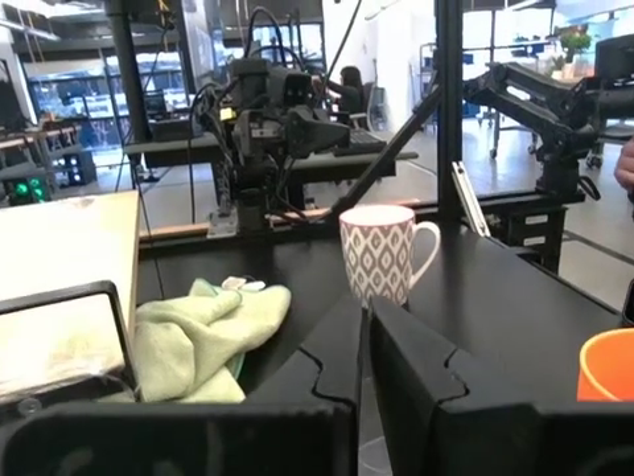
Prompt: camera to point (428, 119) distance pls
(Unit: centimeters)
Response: 76 centimeters

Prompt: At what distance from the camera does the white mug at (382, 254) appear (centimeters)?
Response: 46 centimeters

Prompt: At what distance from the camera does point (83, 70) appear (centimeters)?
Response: 465 centimeters

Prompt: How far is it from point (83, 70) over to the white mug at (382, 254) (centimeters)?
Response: 526 centimeters

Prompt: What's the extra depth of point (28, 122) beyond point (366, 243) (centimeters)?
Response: 410 centimeters

